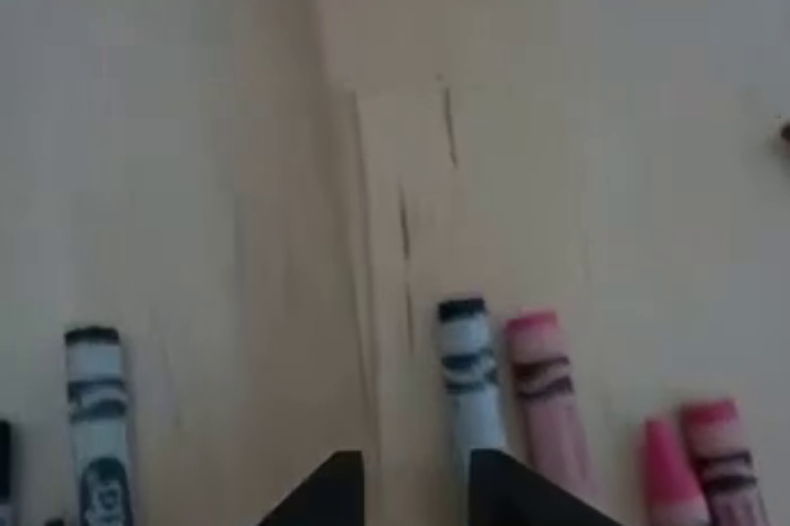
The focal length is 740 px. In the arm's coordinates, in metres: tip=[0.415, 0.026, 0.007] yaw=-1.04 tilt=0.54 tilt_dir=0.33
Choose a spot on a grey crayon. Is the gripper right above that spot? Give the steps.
Grey crayon: at (474, 381)
Spot straight below the gripper: (405, 475)
Offset right in the image ~ 0.012 m
Offset up in the image ~ 0.016 m
Image right, in the arm's axes = (cos(yaw), sin(yaw)) = (cos(-1.04), sin(-1.04)) = (0.506, -0.862)
Image up, in the arm's axes = (-sin(yaw), cos(yaw)) = (0.862, 0.506)
Move = offset right * image right + offset up * image up = 0.012 * (0.506, -0.862) + 0.016 * (0.862, 0.506) = (0.020, -0.002) m
New position = tip + move = (0.415, 0.026) + (0.020, -0.002) = (0.435, 0.024) m
Length of the move = sqrt(0.020**2 + (-0.002)**2) = 0.02010 m
Lined up (within 0.02 m)? 0.02010 >= 0.02, so no
